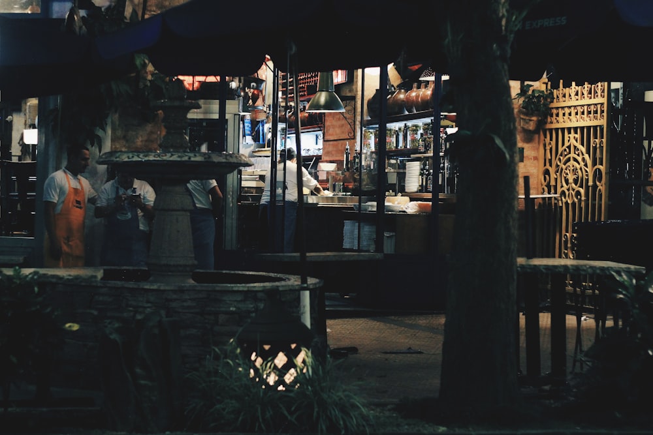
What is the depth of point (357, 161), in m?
14.938
